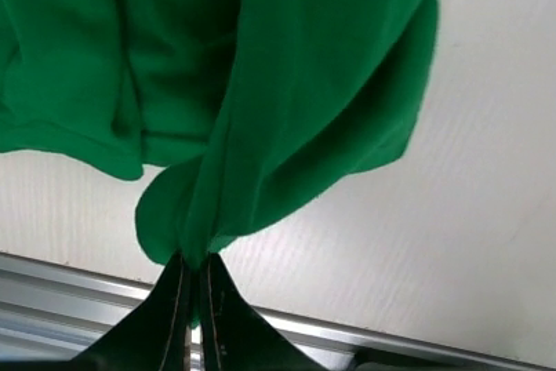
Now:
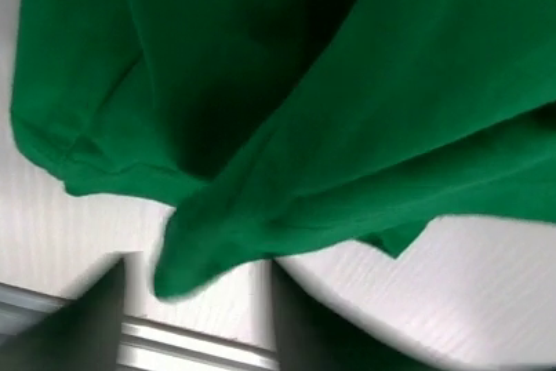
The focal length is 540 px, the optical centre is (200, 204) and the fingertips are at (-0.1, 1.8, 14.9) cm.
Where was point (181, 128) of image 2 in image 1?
[48, 82]
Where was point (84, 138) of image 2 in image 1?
out of view
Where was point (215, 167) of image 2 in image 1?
[83, 116]
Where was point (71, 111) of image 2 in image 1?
out of view
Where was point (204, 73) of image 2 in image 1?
[57, 43]
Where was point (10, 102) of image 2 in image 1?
out of view
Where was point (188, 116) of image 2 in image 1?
[51, 73]
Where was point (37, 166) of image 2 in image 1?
out of view
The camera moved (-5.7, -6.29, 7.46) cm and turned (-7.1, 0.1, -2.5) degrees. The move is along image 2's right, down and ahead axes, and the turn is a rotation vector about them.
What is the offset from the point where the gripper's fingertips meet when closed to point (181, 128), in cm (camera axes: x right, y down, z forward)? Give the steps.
In image 1: (48, 82)
Lens distortion: small
With the camera's turn undone = (48, 82) rotated by (7.1, -0.1, 2.5) degrees = (48, 2)
Disparity in x = 48 − 181 = -133 px
Pixels from centre = 48 − 200 = -152 px
Depth = (focal length × move right − pixels from centre × move ahead) / disparity = (540 × (-5.7) − (-152) × 7.46) / (-133) = (-3078 − (-1133.92)) / (-133) = -1944.08 / (-133) = 14.6 cm
Right of the camera = (x − centre x) × depth / focal length = (181 − 200) × 14.6 / 540 = -0.5 cm
Down from the camera = (y − centre y) × depth / focal length = (128 − 204) × 14.6 / 540 = -2.1 cm
Offset = (right, down, depth) − fingertips = (-0.5, -2.1, 14.6) − (-0.1, 1.8, 14.9) = (-0.4, -3.9, -0.3) cm
Is that point where the fingertips would close? no
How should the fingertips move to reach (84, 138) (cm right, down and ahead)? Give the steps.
In image 1: out of view, so can't triangulate
Estimated depth ≈ 17.0 cm
Right of the camera = (x − centre x) × depth / focal length = (84 − 200) × 17.0 / 540 = -3.7 cm
Down from the camera = (y − centre y) × depth / focal length = (138 − 204) × 17.0 / 540 = -2.1 cm
Offset = (right, down, depth) − fingertips = (-3.7, -2.1, 17.0) − (-0.1, 1.8, 14.9) = (-3.6, -3.9, 2.1) cm
Is that point where the fingertips would close? no
